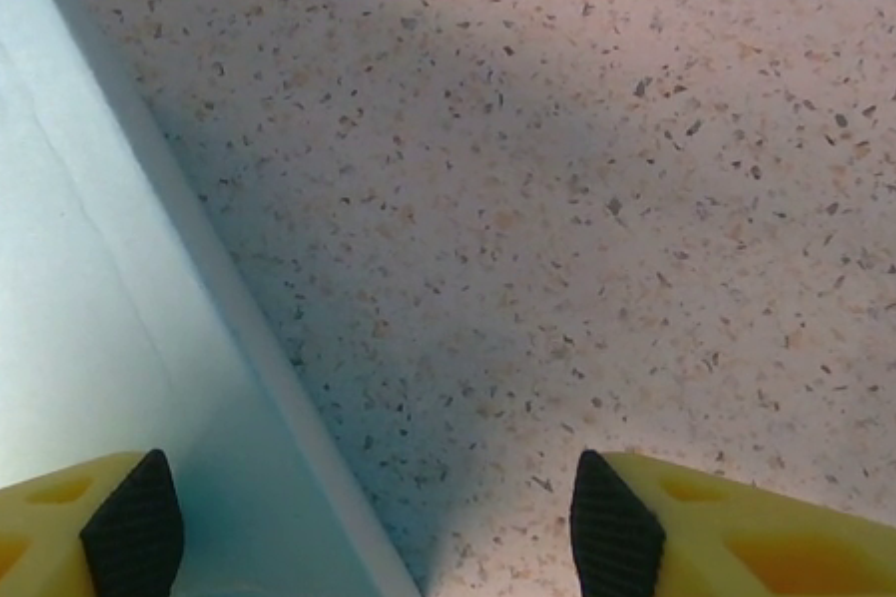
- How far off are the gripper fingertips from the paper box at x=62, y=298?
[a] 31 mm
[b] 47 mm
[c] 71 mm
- b
